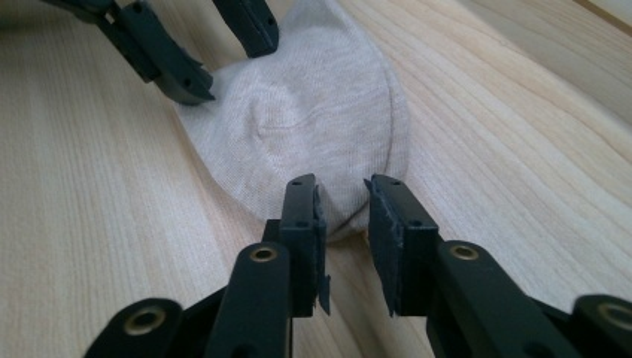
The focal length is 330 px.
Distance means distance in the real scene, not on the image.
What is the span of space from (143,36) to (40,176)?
0.086 metres

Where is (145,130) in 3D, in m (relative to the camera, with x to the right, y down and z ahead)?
(-0.078, -0.022, 0.149)

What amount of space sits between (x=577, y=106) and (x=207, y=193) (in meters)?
0.153

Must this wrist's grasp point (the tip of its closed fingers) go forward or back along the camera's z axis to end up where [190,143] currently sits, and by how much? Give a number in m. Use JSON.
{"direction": "forward", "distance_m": 0.030}

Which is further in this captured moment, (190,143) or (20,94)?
(20,94)

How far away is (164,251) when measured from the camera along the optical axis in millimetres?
121

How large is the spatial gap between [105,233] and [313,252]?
10.3 cm

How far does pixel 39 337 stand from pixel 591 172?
20.4cm

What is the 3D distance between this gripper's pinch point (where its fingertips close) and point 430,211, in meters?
0.033

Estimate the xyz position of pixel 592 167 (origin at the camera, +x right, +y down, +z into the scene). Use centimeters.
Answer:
(10.1, -0.4, 11.7)

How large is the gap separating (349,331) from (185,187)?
0.276 ft

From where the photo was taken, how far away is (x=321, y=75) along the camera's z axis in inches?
4.25

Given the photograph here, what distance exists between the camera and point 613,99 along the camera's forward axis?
0.129 m

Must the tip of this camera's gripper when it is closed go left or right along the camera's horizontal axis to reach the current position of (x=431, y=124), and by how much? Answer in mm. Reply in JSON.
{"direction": "right", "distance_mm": 39}

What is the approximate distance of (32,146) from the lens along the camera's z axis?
0.500 ft

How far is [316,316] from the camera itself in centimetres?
10.5

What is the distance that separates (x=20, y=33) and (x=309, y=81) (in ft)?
0.662

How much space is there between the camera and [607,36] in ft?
0.472

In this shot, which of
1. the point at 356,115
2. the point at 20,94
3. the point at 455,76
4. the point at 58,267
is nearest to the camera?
the point at 356,115

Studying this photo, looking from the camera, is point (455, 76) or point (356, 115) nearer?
point (356, 115)

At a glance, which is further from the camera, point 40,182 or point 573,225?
point 40,182

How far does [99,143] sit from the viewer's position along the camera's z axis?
0.487 ft

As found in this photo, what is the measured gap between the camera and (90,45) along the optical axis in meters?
0.182

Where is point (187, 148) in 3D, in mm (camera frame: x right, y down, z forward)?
(-56, -13, 141)

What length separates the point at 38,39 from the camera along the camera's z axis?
18.9 cm

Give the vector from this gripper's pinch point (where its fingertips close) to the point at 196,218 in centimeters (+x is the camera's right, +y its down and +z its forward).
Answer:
(-5.5, 0.9, 1.3)

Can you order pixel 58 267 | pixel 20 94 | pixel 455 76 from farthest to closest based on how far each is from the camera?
pixel 20 94
pixel 455 76
pixel 58 267
